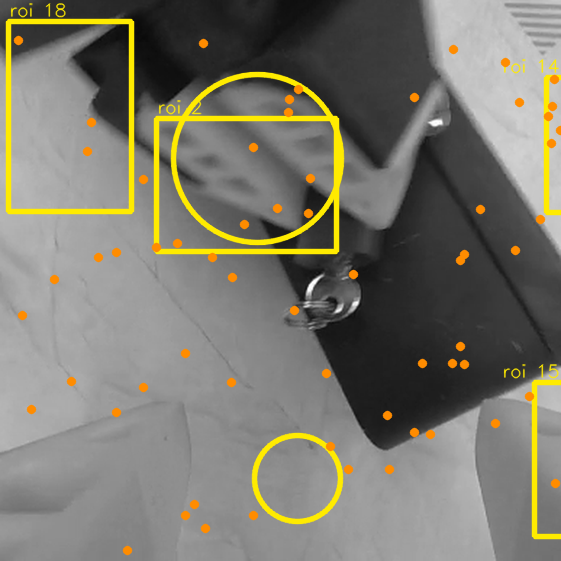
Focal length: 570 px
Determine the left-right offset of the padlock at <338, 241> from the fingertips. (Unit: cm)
0.2 centimetres right
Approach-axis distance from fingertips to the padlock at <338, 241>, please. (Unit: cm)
~7.0 centimetres
